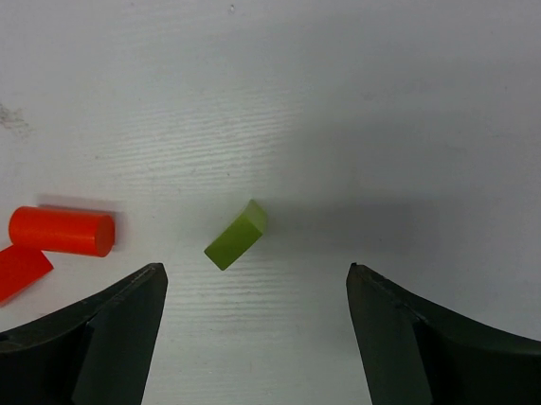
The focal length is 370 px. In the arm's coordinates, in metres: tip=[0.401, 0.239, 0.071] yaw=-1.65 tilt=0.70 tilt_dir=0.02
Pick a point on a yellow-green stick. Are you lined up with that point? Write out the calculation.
Yellow-green stick: at (236, 235)
Where the gripper would land if it went straight down: (266, 240)
Error right in the image ≈ -0.010 m
Error up in the image ≈ 0.012 m
Image right, in the arm's axes = (cos(yaw), sin(yaw)) = (cos(-1.65), sin(-1.65)) = (-0.079, -0.997)
Image up, in the arm's axes = (-sin(yaw), cos(yaw)) = (0.997, -0.079)
Move = error right × image right + error up × image up = -0.010 × (-0.079, -0.997) + 0.012 × (0.997, -0.079) = (0.013, 0.009) m
Target = tip + move = (0.401, 0.239) + (0.013, 0.009) = (0.414, 0.248) m
Distance to move = √(0.013² + 0.009²) = 0.016 m
Lined up (within 0.02 m)? 0.016 < 0.02, so yes
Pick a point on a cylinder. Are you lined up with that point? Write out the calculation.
Cylinder: at (61, 231)
Where the gripper would land if it went straight down: (266, 240)
Error right in the image ≈ -0.108 m
Error up in the image ≈ 0.008 m
Image right, in the arm's axes = (cos(yaw), sin(yaw)) = (cos(-1.65), sin(-1.65)) = (-0.079, -0.997)
Image up, in the arm's axes = (-sin(yaw), cos(yaw)) = (0.997, -0.079)
Move = error right × image right + error up × image up = -0.108 × (-0.079, -0.997) + 0.008 × (0.997, -0.079) = (0.017, 0.107) m
Target = tip + move = (0.401, 0.239) + (0.017, 0.107) = (0.418, 0.346) m
Distance to move = √(0.017² + 0.107²) = 0.108 m
Lined up (within 0.02 m)? 0.108 ≥ 0.02, so no
